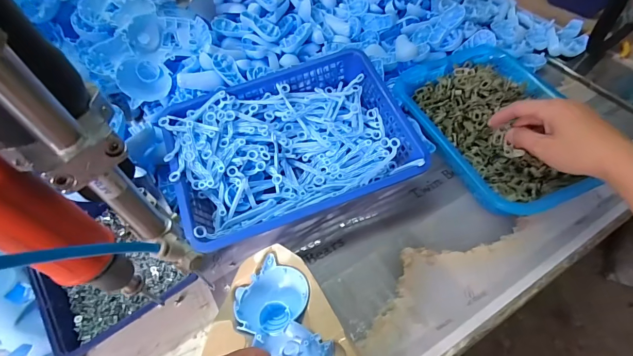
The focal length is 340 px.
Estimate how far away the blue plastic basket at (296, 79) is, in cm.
44.9
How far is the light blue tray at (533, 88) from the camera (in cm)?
45.7
